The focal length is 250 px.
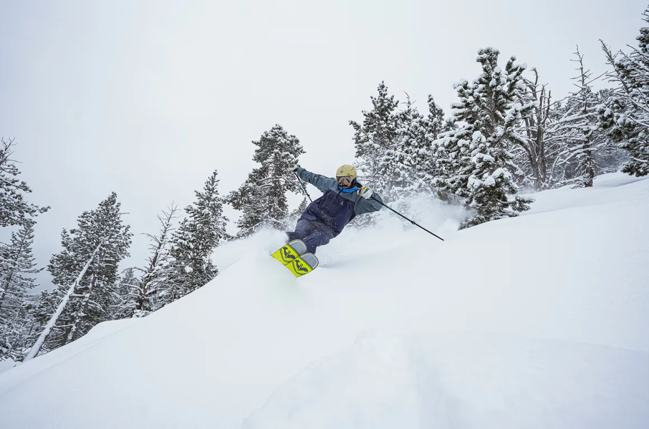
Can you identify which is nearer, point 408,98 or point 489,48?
point 489,48

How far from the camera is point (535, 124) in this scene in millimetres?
15531

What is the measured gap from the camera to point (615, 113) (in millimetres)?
8680

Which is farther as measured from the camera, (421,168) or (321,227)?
(421,168)

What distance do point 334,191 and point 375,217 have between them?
39.1ft

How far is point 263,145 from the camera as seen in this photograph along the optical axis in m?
16.4

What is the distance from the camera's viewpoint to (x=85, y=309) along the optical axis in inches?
647

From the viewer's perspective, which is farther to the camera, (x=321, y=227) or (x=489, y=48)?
(x=489, y=48)

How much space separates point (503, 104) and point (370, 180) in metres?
8.78

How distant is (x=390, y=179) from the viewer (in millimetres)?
15492

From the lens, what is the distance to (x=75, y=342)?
432 cm

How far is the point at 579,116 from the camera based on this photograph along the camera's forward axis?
1096cm

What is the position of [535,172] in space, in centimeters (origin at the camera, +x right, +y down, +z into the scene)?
(1397, -280, 1642)

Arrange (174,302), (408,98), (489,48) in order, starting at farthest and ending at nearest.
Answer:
(408,98), (489,48), (174,302)

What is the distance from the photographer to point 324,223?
5.69m

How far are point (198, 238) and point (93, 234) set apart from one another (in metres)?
9.72

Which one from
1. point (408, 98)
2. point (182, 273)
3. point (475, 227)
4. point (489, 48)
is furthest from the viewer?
point (408, 98)

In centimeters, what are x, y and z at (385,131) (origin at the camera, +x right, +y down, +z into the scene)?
(430, -589, 1755)

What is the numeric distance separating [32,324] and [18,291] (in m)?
12.0

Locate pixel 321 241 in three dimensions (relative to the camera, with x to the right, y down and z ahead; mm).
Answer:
(-54, 579, 5281)

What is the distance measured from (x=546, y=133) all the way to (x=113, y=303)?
3288 cm

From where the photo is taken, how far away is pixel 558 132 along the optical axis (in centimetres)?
1590

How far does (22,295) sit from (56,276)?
1951mm
